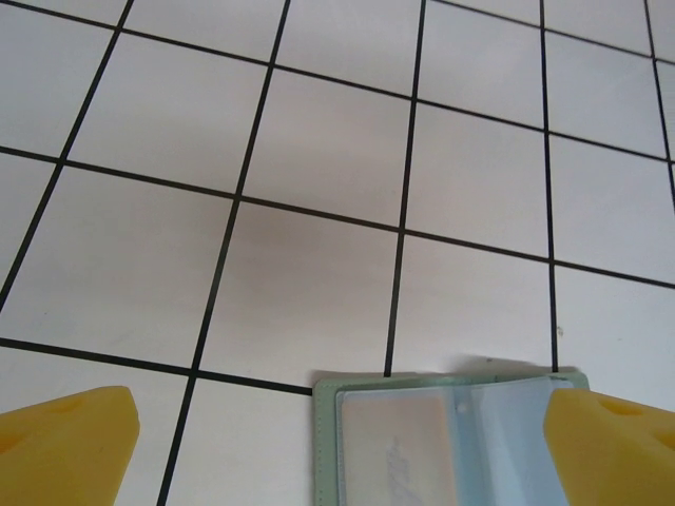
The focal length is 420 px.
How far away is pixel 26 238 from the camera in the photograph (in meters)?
0.217

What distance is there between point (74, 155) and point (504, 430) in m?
0.283

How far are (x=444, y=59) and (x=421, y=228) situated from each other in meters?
0.138

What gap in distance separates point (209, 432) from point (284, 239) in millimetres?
107

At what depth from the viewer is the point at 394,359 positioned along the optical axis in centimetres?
22.8

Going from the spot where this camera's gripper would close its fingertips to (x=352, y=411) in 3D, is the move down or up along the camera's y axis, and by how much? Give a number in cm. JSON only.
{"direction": "down", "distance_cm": 4.7}

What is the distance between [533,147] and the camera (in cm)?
29.1

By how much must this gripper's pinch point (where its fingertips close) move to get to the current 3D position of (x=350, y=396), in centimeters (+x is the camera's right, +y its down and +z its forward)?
(0.6, 4.0, 12.4)

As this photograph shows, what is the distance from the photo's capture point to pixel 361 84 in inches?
11.18

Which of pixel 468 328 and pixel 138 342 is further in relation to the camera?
pixel 468 328

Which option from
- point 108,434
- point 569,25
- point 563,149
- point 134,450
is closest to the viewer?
point 108,434

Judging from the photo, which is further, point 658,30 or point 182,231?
point 658,30

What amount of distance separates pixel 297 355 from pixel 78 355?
0.108 m

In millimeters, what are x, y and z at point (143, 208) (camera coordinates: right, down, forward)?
(-107, -26, 232)

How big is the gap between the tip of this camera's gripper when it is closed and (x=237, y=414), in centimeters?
13.1

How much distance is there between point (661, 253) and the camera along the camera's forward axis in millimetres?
280

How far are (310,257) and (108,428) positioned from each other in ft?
0.531

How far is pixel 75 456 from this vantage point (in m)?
0.074

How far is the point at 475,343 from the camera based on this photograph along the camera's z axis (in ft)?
0.782

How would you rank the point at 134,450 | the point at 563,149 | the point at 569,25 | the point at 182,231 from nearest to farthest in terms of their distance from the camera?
1. the point at 134,450
2. the point at 182,231
3. the point at 563,149
4. the point at 569,25

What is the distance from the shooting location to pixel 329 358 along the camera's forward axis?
222 mm

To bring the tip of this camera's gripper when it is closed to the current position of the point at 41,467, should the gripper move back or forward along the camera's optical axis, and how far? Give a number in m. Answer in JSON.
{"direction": "back", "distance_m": 0.028}

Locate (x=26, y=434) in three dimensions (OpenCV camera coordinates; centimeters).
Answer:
(-5.2, 3.0, 6.9)

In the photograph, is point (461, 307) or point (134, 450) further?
point (461, 307)

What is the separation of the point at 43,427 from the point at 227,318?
149mm

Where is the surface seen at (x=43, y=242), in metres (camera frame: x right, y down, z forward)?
(-0.153, -0.007, 0.217)

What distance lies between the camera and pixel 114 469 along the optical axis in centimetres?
8.6
